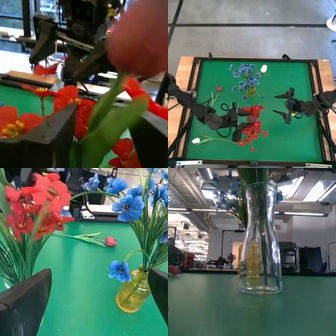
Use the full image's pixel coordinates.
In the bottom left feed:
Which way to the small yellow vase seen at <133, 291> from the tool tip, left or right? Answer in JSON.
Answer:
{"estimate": "right"}
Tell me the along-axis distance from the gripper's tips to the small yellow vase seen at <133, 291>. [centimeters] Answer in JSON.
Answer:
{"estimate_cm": 17.3}
